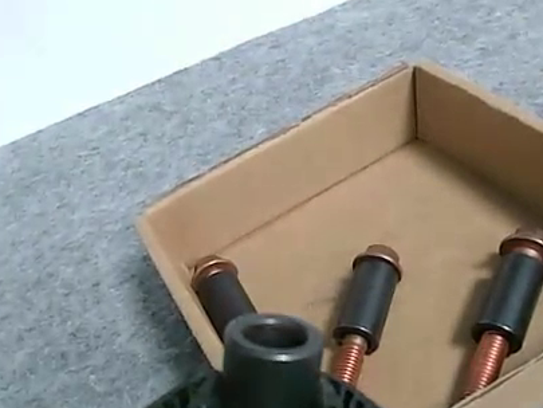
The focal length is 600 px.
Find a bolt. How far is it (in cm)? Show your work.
Position in the image: (377, 275)
Opposite edges: (342, 306), (385, 320)
Span in pixels = sqrt((385 - 342)^2 + (320 - 306)^2) = 45 px
Actual span: about 1.6 cm
Distance = focal length * actual span / span in pixels = 600 * 1.6 / 45 = 21.3 cm
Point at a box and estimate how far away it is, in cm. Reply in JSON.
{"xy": [424, 165], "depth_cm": 28.4}
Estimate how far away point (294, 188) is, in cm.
28.0
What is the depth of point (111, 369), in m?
0.251
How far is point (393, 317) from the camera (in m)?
0.230
